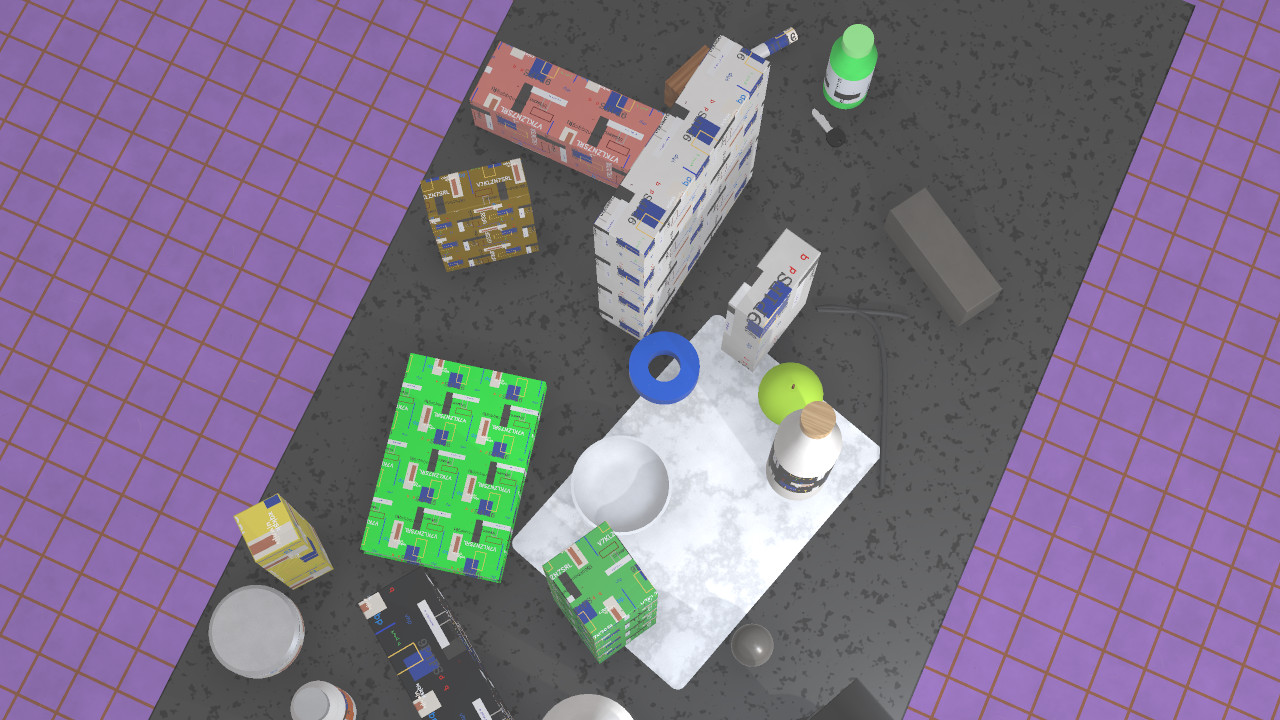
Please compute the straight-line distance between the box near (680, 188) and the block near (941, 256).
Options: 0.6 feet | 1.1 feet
1.1 feet
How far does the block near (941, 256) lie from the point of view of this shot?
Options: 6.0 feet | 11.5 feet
6.0 feet
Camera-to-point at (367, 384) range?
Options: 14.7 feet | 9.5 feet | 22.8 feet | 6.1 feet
6.1 feet
